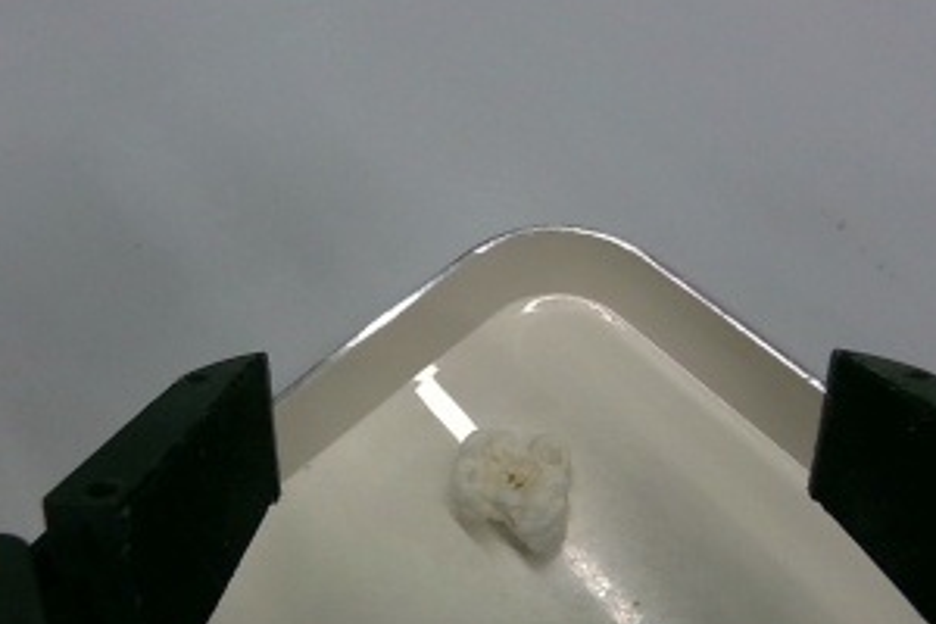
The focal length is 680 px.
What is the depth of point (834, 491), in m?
0.093
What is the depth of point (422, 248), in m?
0.186
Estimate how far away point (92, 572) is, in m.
0.063
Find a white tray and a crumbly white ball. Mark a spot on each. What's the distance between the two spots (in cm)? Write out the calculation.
White tray: at (709, 606), depth ≈ 13.0 cm
Crumbly white ball: at (513, 466), depth ≈ 13.5 cm
Offset across the image ≈ 4.6 cm
Depth offset = 13.5 - 13.0 = 0.5 cm
Straight-line distance = √(offset across the image² + depth offset²) = √(4.6² + 0.5²) = 4.6 cm
